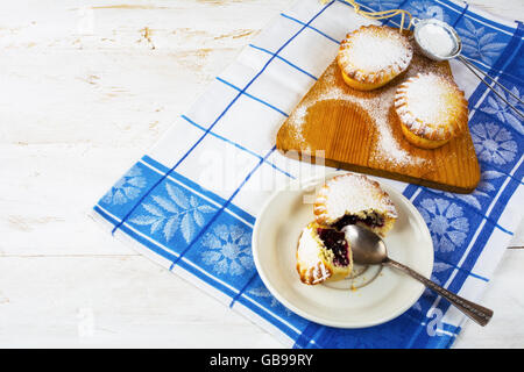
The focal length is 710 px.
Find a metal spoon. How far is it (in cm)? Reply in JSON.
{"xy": [379, 256], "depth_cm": 61.2}
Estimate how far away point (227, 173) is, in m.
0.69
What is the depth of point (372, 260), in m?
0.61
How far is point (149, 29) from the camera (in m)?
0.80
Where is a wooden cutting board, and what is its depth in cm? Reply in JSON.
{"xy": [374, 134], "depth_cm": 70.4}
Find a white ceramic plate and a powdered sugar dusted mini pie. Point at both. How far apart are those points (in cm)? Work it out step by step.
White ceramic plate: pixel (339, 295), depth ≈ 60.8 cm
Powdered sugar dusted mini pie: pixel (354, 204), depth ≈ 62.4 cm
Offset across the image ≈ 8.0 cm
Depth offset = 62.4 - 60.8 = 1.6 cm
Total distance = √(offset across the image² + depth offset²) = √(8.0² + 1.6²) = 8.2 cm
